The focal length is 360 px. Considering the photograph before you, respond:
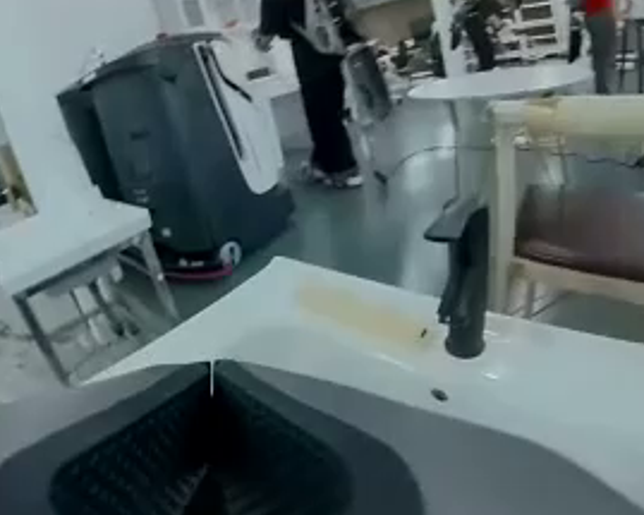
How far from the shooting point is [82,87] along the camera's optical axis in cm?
129.9

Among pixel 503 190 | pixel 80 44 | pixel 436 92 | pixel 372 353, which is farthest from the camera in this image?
pixel 80 44

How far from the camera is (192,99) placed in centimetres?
134.8

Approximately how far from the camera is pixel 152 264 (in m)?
1.108

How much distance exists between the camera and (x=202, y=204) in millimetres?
1490

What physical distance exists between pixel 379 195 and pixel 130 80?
152.8cm

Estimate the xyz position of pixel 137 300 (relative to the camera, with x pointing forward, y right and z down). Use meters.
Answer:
(1.634, -0.883, 0.239)

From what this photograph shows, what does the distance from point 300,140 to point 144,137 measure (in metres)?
2.205

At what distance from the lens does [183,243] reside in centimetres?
156.3

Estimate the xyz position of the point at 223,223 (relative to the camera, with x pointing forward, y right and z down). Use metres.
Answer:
(1.583, -0.434, -0.145)

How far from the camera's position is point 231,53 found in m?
1.528

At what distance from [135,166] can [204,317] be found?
1185mm

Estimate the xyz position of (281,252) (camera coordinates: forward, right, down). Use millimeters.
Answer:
(1743, -190, -21)

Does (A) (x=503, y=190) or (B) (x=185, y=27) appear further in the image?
(B) (x=185, y=27)

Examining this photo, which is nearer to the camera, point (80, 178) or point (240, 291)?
point (240, 291)

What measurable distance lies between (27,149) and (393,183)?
7.008ft

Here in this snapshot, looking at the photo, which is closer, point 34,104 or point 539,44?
point 34,104

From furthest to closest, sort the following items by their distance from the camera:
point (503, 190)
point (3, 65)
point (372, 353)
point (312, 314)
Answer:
point (3, 65), point (503, 190), point (312, 314), point (372, 353)

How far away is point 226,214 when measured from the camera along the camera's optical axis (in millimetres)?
1585

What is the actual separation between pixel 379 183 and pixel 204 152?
1286 millimetres

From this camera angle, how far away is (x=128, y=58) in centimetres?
115.0

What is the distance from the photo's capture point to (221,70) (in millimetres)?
1455

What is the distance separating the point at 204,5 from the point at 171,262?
7.592 feet
